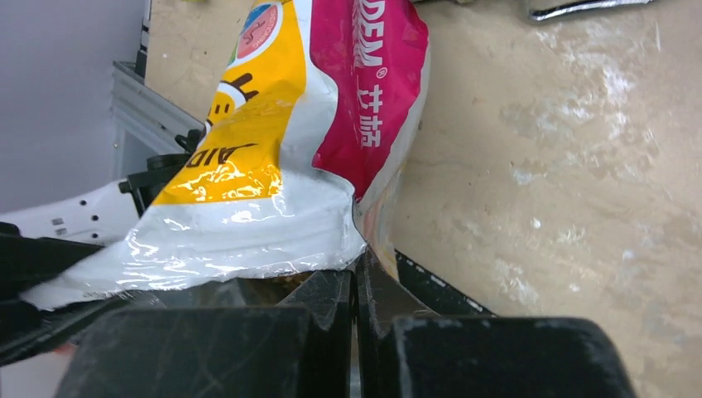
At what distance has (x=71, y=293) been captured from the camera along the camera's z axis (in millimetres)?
132

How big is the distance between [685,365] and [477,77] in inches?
12.28

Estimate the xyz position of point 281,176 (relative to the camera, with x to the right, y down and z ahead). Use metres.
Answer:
(-0.024, -0.009, 0.112)

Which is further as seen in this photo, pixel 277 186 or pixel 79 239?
pixel 79 239

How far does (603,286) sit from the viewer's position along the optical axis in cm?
32.5

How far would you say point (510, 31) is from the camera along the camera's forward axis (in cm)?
31.0

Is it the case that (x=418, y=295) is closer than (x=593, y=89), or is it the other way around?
(x=593, y=89)

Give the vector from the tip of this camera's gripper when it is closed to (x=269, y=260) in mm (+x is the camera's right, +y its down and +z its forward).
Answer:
(-24, -9, -41)

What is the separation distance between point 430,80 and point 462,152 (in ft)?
0.257

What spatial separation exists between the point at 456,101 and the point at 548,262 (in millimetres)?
178

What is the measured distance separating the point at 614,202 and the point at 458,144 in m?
0.143

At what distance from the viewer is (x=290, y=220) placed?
0.109 m

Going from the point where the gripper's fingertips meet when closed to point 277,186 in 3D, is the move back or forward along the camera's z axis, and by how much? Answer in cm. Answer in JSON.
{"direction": "back", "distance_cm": 3.7}

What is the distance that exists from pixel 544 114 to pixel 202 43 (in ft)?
1.419

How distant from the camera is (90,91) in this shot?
55.7 cm

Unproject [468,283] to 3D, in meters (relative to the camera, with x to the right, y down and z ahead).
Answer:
(0.119, 0.086, 0.388)

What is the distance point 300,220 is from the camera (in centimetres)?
10.9

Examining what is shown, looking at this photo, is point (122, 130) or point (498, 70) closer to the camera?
point (498, 70)

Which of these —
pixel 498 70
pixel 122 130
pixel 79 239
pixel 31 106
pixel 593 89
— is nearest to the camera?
pixel 593 89

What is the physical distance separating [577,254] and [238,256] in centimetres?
32.6

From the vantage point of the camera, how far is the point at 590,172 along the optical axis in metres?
0.308

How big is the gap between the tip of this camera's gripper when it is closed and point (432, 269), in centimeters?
27.4

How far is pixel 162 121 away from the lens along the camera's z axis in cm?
54.7

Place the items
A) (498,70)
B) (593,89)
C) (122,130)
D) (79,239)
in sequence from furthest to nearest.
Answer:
(122,130), (79,239), (498,70), (593,89)

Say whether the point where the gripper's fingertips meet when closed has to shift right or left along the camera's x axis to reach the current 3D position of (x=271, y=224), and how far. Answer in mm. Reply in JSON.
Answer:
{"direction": "left", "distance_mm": 24}

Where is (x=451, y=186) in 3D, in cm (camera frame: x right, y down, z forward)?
(9.7, -1.8, 37.0)

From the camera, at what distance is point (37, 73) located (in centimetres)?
48.9
